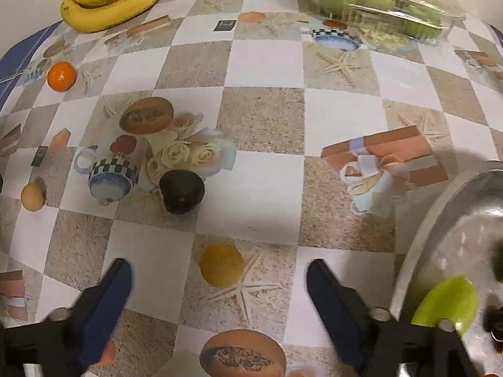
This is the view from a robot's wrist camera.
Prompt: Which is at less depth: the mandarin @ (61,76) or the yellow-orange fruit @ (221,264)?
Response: The yellow-orange fruit

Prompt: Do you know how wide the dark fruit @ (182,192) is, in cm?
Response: 2.8 cm

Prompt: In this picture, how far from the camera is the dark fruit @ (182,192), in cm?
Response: 15.6 cm

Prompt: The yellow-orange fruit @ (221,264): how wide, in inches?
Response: 1.0 in

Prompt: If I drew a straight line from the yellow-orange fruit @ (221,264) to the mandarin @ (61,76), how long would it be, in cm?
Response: 27.0 cm

